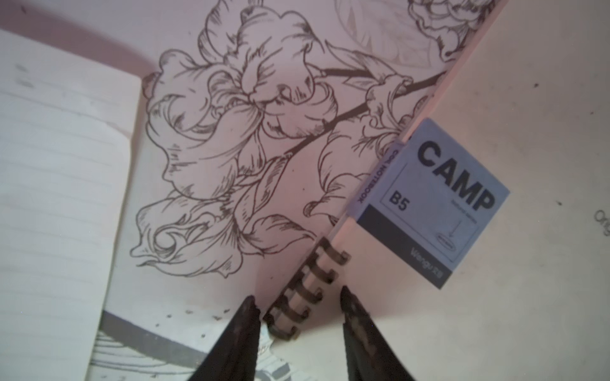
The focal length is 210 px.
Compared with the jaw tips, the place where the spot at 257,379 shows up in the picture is lower.
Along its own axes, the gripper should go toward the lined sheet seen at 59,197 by 100 mm to the left and 44 mm up.
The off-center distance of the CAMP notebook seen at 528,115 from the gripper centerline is 109 mm to the right.
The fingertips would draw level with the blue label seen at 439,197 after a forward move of 27 mm.
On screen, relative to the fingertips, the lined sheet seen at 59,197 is higher.
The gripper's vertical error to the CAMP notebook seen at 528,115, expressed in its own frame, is 71 mm up.
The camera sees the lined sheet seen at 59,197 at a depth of 89 mm.
